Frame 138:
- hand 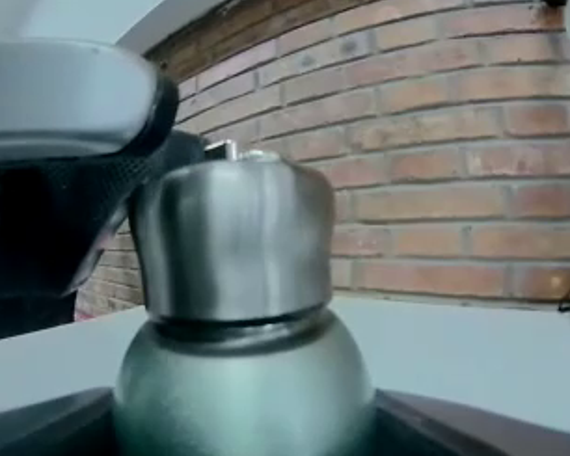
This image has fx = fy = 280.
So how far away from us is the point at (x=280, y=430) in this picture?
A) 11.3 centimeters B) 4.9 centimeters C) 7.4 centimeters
B) 4.9 centimeters

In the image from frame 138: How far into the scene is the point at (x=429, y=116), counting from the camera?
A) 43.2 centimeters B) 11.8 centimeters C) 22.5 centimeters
A) 43.2 centimeters

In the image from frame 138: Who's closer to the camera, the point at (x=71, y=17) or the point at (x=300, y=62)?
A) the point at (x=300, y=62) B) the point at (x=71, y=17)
A) the point at (x=300, y=62)

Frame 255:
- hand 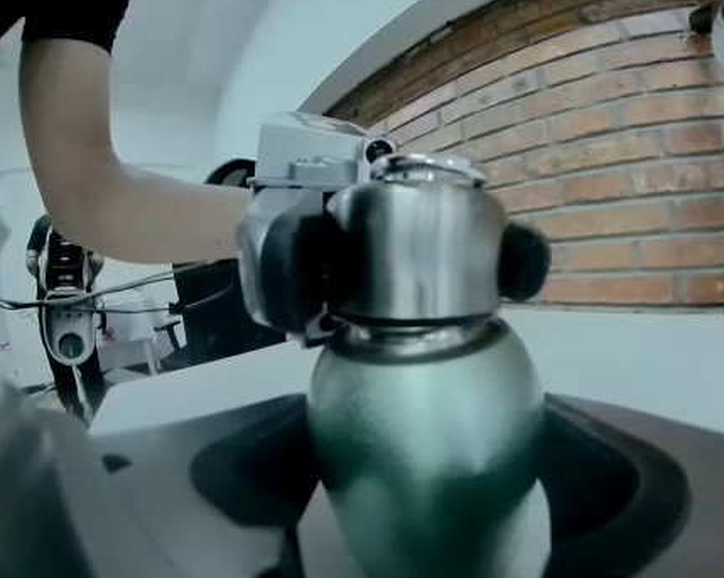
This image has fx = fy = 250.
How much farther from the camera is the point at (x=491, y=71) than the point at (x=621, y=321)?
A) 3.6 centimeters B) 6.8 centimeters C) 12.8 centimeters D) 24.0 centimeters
C) 12.8 centimeters

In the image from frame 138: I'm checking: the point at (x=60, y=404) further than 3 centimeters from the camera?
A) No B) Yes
B) Yes

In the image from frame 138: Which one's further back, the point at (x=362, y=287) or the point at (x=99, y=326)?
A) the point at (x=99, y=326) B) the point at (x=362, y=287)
B) the point at (x=362, y=287)

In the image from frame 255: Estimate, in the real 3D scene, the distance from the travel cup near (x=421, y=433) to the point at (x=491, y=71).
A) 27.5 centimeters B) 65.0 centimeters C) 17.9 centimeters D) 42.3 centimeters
B) 65.0 centimeters

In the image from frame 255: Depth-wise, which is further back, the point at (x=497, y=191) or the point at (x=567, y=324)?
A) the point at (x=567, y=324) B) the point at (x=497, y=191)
B) the point at (x=497, y=191)

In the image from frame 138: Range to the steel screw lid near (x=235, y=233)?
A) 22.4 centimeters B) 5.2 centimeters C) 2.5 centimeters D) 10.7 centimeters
B) 5.2 centimeters

